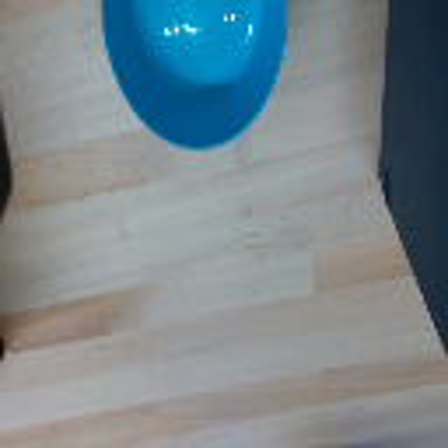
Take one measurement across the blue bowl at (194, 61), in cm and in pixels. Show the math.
Physical span ≈ 11.3 cm
Opposite edges: (117, 75), (274, 75)
Apparent span = 274 − 117 = 157 px
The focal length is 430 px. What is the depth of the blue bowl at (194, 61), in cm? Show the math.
Depth = focal length × physical span ÷ apparent span = 430 × 11.3 ÷ 157 = 30.9 cm
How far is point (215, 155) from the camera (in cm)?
35.8
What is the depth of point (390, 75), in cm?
32.9
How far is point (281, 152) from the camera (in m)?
0.357
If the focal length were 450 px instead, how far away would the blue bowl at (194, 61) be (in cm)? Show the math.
Depth = focal length × physical span ÷ apparent span = 450 × 11.3 ÷ 157 = 32.4 cm
